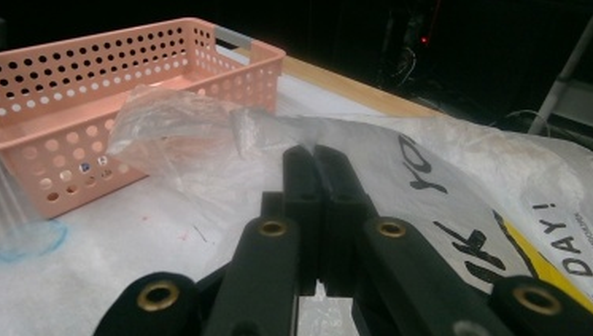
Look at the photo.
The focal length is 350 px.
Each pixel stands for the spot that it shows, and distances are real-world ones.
Measured point to point, the spot at pixel (452, 40) and the spot at pixel (213, 244) are 1836mm apart.
Measured point to point, the spot at pixel (557, 113) and the spot at pixel (15, 66) are 1737mm apart.
Measured point to point, the spot at pixel (35, 180) and the spot at pixel (353, 231) are 282mm apart.
The spot at pixel (557, 113) lies at roughly 1430mm from the camera.
